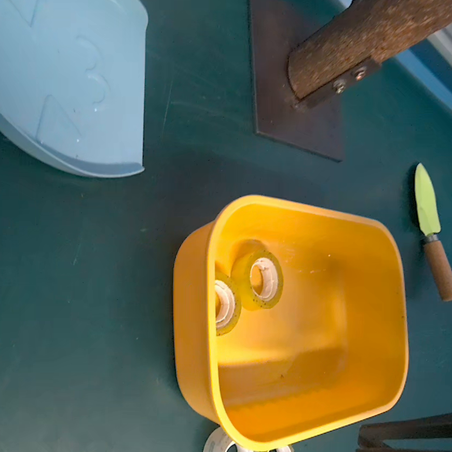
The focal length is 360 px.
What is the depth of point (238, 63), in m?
0.344
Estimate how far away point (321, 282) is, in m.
0.382
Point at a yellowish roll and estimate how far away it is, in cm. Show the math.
Location: (258, 278)
Endpoints: (257, 244), (257, 309)
Size in pixels = 309 − 244 = 65 px
True size ≈ 5.3 cm
Depth = focal length × true size / size in pixels = 360 × 5.3 / 65 = 29.4 cm
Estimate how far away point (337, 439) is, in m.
0.383
